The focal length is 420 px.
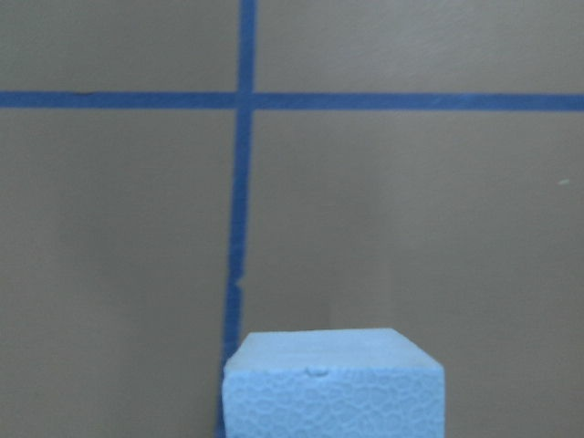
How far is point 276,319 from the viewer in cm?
23.1

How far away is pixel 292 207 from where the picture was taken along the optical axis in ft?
0.769

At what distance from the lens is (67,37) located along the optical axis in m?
0.242

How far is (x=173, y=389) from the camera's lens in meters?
0.231

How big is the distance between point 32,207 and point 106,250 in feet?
0.163

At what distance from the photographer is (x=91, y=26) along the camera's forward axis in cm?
24.2

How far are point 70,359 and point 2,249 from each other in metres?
0.074

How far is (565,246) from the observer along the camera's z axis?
229mm

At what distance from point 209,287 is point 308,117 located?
4.34 inches

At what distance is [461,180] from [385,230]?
0.165 feet

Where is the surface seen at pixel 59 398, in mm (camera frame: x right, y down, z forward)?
(-129, 100, 233)

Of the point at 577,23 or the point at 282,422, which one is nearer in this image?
the point at 282,422

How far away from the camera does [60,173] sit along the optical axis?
0.239 meters

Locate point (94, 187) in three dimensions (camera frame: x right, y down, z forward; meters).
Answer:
(-0.112, -0.017, 0.238)

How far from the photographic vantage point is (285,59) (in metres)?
0.237

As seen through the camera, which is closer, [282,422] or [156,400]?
[282,422]

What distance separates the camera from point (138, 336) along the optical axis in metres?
0.233

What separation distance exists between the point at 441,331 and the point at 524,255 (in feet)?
0.201

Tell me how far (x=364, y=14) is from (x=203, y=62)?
0.095 meters

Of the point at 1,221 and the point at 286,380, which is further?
the point at 1,221

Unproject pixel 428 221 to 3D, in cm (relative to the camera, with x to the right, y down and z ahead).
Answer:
(7.5, 0.2, 23.2)
